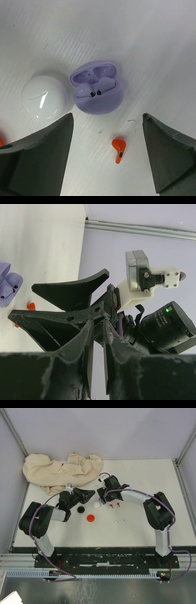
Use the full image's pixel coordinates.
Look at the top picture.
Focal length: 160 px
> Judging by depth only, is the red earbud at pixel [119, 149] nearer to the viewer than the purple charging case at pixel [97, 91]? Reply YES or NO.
NO
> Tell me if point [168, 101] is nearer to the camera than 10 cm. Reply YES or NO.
NO
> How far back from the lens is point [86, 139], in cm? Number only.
18.9
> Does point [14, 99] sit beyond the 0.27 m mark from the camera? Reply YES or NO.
NO
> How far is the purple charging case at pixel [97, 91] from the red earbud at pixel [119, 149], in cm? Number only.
7.2
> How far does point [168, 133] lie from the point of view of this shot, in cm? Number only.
9.3
